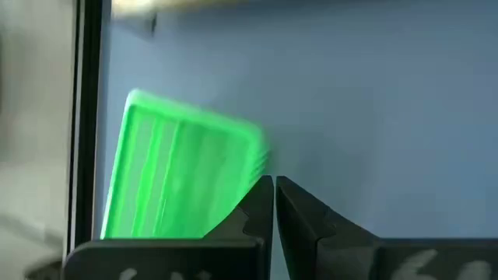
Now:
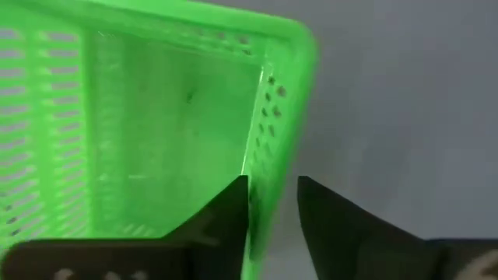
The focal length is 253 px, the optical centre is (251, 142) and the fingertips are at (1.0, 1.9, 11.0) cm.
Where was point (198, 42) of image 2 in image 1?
[224, 133]
